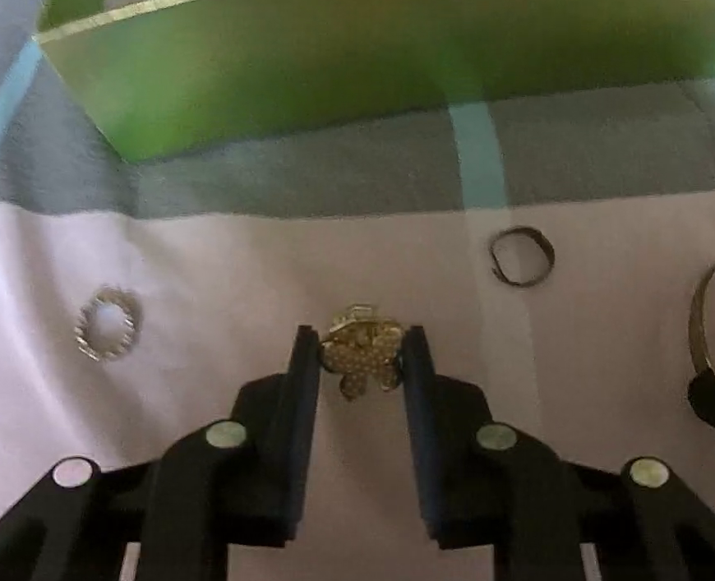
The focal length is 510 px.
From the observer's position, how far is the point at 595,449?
143mm

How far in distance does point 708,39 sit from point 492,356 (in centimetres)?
15.7

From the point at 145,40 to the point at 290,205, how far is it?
0.239 feet

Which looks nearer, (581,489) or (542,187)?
(581,489)

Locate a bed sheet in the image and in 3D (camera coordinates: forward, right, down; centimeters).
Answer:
(28,430), at (14.6, -11.3, 5.3)

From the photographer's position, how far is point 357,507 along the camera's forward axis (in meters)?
0.14

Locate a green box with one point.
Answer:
(406, 52)

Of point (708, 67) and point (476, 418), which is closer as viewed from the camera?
point (476, 418)

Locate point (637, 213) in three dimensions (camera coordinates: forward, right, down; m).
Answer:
(0.164, 0.102, -0.025)

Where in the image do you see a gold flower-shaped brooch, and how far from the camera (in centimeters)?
(362, 358), 12.5 centimeters

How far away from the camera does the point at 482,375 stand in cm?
15.1

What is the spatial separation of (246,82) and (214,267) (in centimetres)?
6.0

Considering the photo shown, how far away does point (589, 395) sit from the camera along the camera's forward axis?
148 millimetres

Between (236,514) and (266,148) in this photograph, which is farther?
(266,148)

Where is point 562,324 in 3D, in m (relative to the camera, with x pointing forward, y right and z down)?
(0.155, 0.066, 0.012)

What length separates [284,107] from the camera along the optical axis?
0.16 meters

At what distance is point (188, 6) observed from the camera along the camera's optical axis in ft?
0.35

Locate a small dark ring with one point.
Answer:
(522, 256)

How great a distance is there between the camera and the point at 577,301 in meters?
0.16

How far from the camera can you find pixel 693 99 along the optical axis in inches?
6.95

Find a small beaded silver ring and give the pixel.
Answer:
[108, 323]

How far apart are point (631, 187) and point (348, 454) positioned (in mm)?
136
